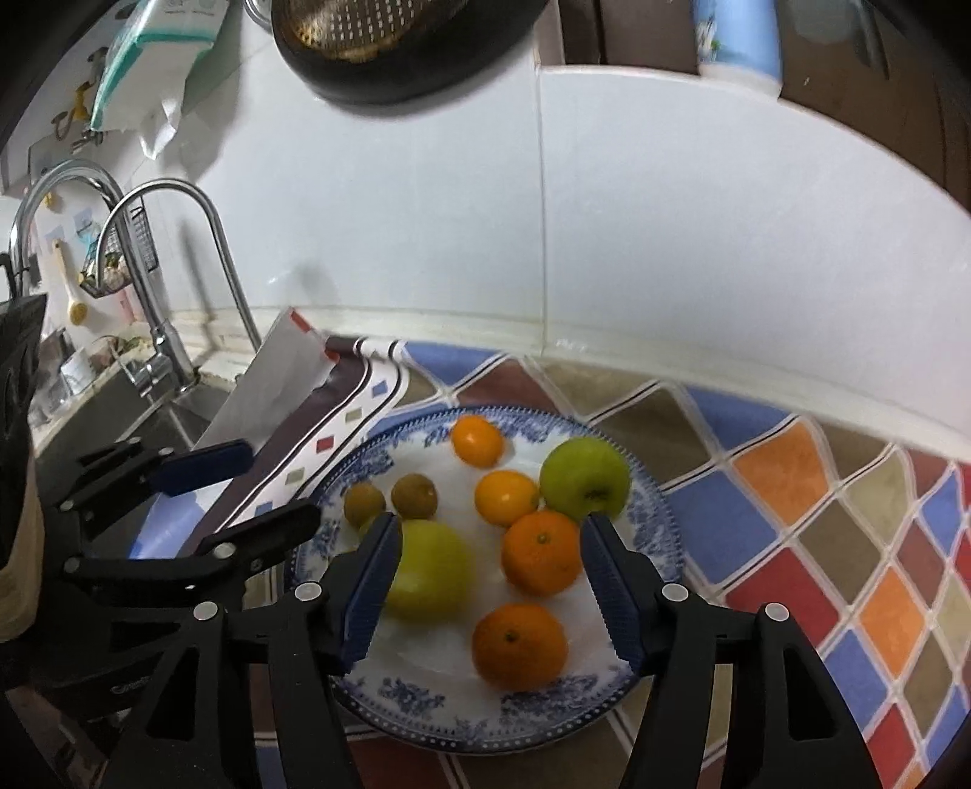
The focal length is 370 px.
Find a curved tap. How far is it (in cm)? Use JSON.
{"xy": [218, 236], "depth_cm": 20.3}
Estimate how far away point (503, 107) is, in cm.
17.5
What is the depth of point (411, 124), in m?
0.199
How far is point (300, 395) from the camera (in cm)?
31.0
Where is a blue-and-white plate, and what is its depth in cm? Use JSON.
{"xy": [655, 515], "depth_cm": 19.1}
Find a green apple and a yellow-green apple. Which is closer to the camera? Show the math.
Green apple: pixel (583, 477), depth ≈ 18.0 cm
Yellow-green apple: pixel (432, 567), depth ≈ 15.2 cm
Comparison: 15.2 < 18.0
Closer to the camera: yellow-green apple
